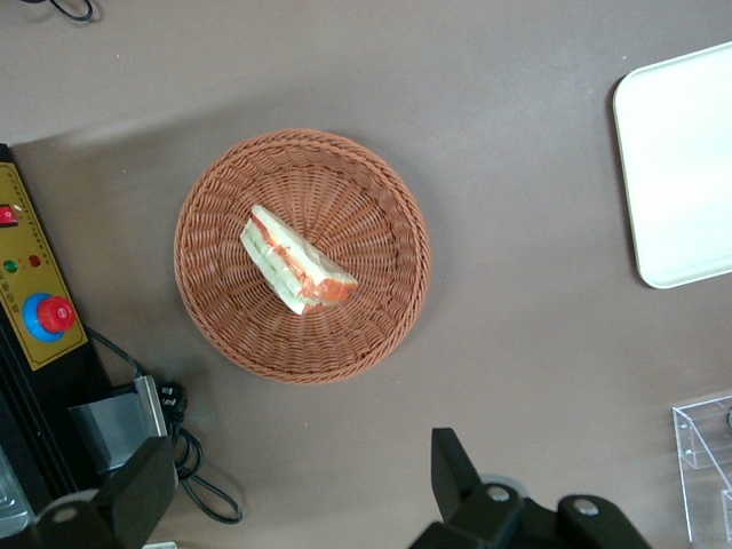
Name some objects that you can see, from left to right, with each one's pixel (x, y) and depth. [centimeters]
- black yellow control box: [49, 366], 49.3 cm
- sandwich: [307, 280], 47.0 cm
- brown wicker basket: [341, 196], 53.4 cm
- white tray: [674, 117], 51.6 cm
- clear acrylic box: [703, 430], 60.0 cm

